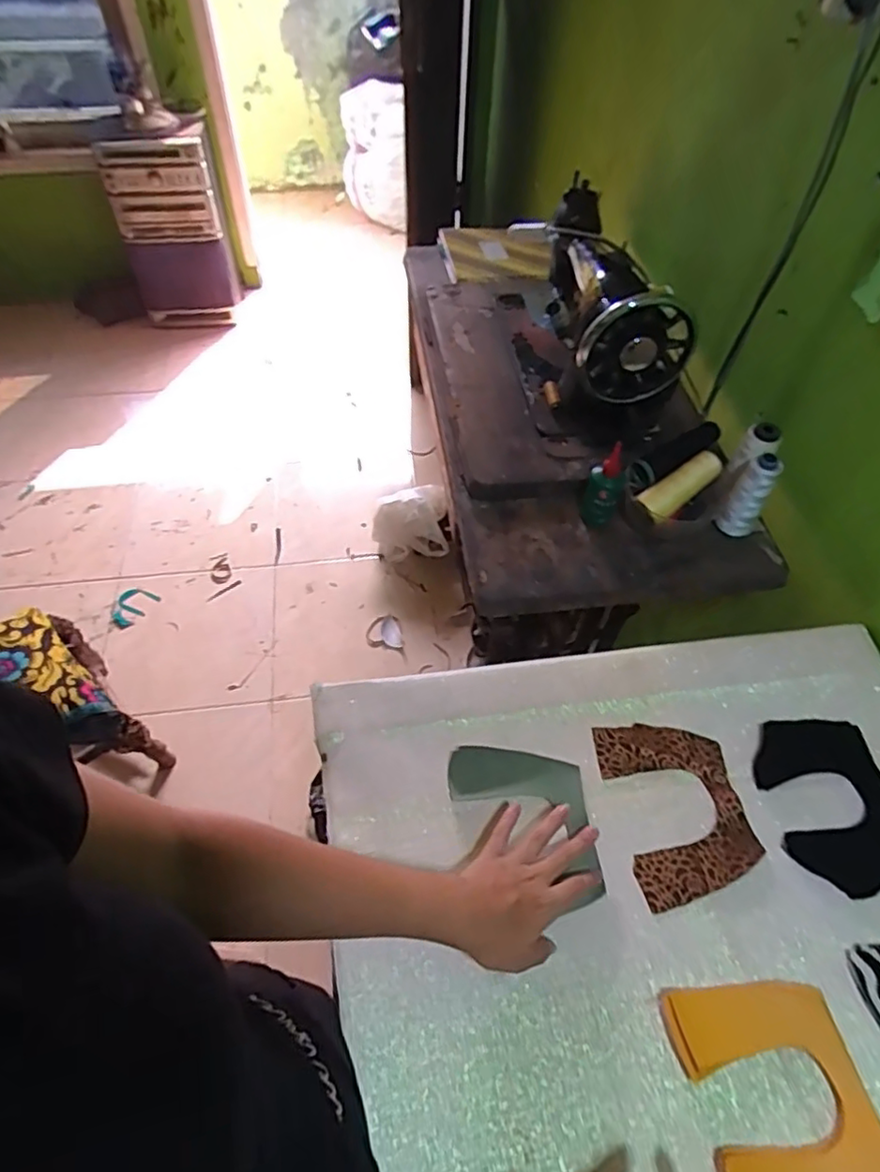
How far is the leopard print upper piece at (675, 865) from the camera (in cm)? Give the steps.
Endpoints: (637, 723), (710, 894)
Real size ≈ 17.3 cm
Size in the image = sqrt((710 - 637)^2 + (894 - 723)^2) = 186 px
Focal length ≈ 630 px
Distance = focal length * real size / size in the image = 630 * 17.3 / 186 = 58.6 cm
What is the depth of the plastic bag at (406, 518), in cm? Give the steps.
Endpoints: (403, 489), (403, 560)
Real size ≈ 18.3 cm
Size in the image = 560 - 489 = 71 px
Distance = focal length * real size / size in the image = 630 * 18.3 / 71 = 162.4 cm
